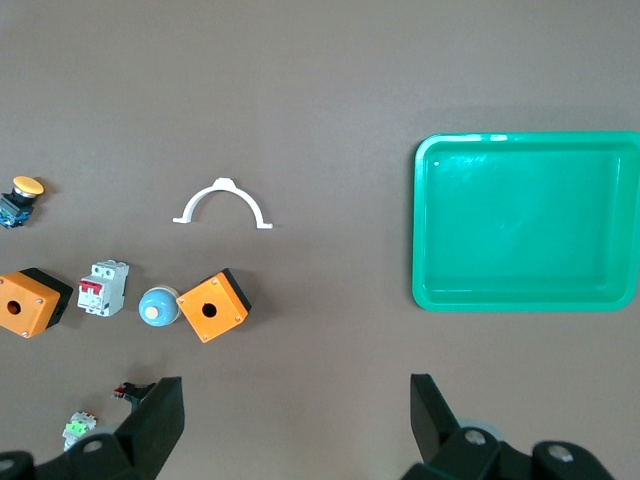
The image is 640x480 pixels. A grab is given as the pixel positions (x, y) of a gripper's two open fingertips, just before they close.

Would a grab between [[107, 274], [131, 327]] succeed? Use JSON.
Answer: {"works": false, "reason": "slips"}

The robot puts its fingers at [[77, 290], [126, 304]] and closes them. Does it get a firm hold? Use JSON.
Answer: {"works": true}

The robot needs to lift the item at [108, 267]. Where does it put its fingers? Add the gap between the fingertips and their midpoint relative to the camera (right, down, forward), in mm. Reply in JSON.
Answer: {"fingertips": [[87, 264], [114, 317]], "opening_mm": 90, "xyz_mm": [-339, 76, 589]}

